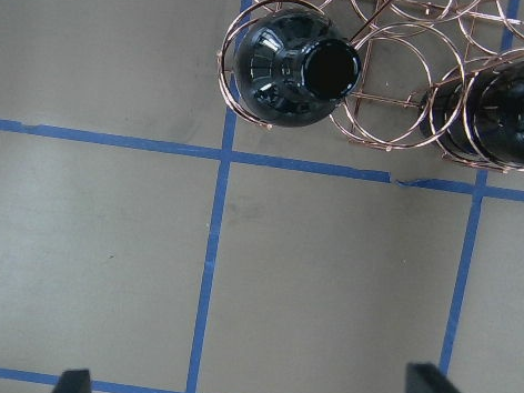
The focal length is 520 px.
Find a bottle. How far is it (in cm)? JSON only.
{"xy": [296, 66], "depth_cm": 22.6}
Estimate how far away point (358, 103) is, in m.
0.468
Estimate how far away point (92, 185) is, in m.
0.481
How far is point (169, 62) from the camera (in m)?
0.468
